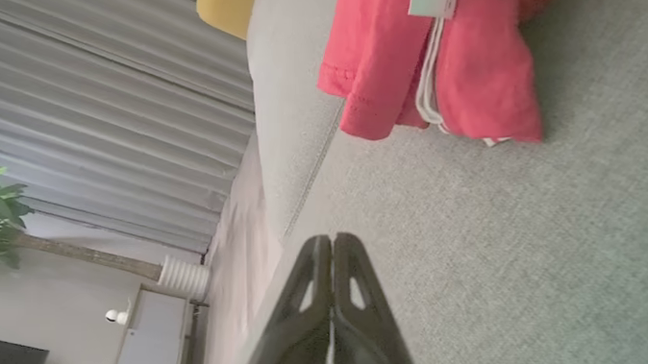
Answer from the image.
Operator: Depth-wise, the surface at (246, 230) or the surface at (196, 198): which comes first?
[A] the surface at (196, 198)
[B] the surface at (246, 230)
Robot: [B] the surface at (246, 230)
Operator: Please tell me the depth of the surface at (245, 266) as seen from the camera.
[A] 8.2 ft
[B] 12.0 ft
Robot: [A] 8.2 ft
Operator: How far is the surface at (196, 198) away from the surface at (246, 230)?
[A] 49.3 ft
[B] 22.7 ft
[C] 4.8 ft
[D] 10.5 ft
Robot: [C] 4.8 ft
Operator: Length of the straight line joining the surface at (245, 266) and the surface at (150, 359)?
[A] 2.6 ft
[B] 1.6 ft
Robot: [A] 2.6 ft
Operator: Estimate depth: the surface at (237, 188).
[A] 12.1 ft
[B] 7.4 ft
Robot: [A] 12.1 ft
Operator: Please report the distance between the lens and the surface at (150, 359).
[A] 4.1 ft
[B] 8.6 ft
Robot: [B] 8.6 ft
